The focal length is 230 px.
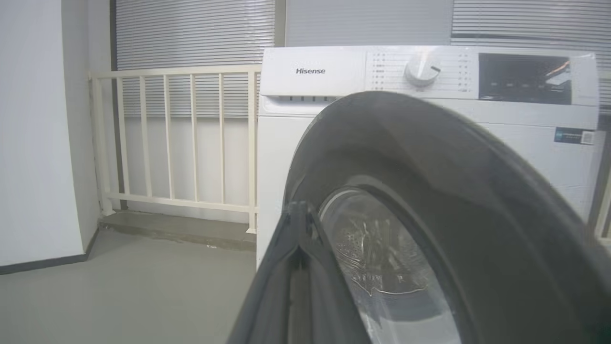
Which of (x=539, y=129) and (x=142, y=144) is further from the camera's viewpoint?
(x=142, y=144)

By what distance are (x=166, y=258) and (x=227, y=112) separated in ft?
2.67

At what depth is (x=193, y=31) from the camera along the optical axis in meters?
1.34

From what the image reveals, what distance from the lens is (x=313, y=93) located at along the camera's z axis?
42.1 cm

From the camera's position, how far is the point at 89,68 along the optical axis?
1.33m

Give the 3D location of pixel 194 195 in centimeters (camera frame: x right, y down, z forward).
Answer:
(-65.9, 16.6, 141.4)

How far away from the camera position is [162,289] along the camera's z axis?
3.146 feet

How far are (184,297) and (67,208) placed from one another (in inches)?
27.64

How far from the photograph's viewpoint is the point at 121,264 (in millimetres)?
1093

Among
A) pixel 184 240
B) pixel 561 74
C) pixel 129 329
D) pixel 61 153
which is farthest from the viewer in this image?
pixel 184 240

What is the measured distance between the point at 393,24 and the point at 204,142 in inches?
46.25

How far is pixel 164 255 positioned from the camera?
1207 mm

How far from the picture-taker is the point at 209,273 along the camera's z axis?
1088 mm

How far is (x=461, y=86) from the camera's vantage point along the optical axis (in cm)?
37.5

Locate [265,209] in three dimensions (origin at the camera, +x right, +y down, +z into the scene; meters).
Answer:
(-0.078, 0.083, 0.469)

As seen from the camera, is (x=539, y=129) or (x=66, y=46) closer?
(x=539, y=129)

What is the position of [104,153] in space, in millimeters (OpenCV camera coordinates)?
(-1232, -87, 1420)

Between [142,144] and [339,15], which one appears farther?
[142,144]

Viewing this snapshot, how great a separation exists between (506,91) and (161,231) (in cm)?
159.4

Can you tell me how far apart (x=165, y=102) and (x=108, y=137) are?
0.48 meters

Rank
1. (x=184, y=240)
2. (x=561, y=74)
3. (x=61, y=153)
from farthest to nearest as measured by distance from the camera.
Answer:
1. (x=184, y=240)
2. (x=61, y=153)
3. (x=561, y=74)

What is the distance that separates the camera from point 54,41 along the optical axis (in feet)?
3.16

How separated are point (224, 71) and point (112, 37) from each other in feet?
2.92
